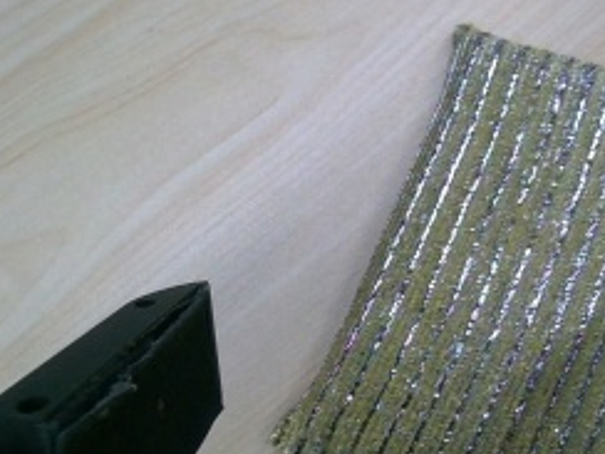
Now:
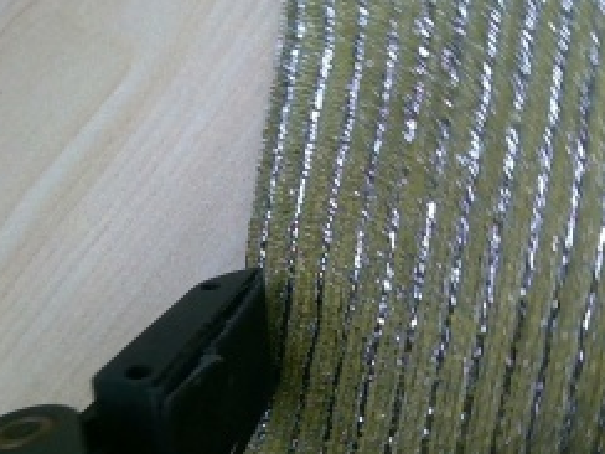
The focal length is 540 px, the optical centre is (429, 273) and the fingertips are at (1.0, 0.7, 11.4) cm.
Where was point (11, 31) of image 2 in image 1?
[192, 58]
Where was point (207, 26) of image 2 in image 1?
[343, 81]
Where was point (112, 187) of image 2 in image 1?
[243, 183]
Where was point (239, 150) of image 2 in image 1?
[351, 174]
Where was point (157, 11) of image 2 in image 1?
[307, 64]
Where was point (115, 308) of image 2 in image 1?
[223, 278]
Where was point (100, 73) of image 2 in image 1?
[253, 99]
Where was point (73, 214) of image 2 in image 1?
[207, 199]
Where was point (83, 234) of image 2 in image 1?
[211, 216]
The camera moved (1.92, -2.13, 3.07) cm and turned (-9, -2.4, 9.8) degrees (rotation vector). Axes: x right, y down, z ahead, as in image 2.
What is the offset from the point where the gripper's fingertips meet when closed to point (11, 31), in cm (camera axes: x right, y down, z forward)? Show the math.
Same point in image 1: (192, 58)
Lens distortion: small
Corrected for the turn = (192, 58) rotated by (9, 2.4, -9.8) degrees = (160, 4)
Disparity in x = 160 - 11 = 149 px
Pixels from centre = 160 - 429 = -269 px
Depth = (focal length * move right - pixels from centre * move ahead) / disparity = (540 * 1.92 - (-269) * 3.07) / 149 = (1036.8 - (-825.83)) / 149 = 1862.63 / 149 = 12.5 cm
Right of the camera ≈ -9.8 cm
Down from the camera ≈ -5.7 cm
From the fingertips = (right, down, depth) - fingertips = (-9.8, -5.7, 12.5) - (1.0, 0.7, 11.4) = (-10.8, -6.4, 1.1) cm
Would closing now pinch that exact spot? no
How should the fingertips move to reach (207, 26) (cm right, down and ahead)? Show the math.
Same point in image 1: (343, 81)
Lens distortion: small
Corrected for the turn = (343, 81) rotated by (9, 2.4, -9.8) degrees = (320, -2)
Disparity in x = 320 - 207 = 113 px
Pixels from centre = 320 - 429 = -109 px
Depth = (focal length * move right - pixels from centre * move ahead) / disparity = (540 * 1.92 - (-109) * 3.07) / 113 = (1036.8 - (-334.63)) / 113 = 1371.43 / 113 = 12.1 cm
Right of the camera = (x - centre x) * depth / focal length = (207 - 429) * 12.1 / 540 = -5.0 cm
Down from the camera = (y - centre y) * depth / focal length = (26 - 273) * 12.1 / 540 = -5.5 cm
From the fingertips = (right, down, depth) - fingertips = (-5.0, -5.5, 12.1) - (1.0, 0.7, 11.4) = (-6.0, -6.2, 0.7) cm
Would closing now pinch that exact spot? no
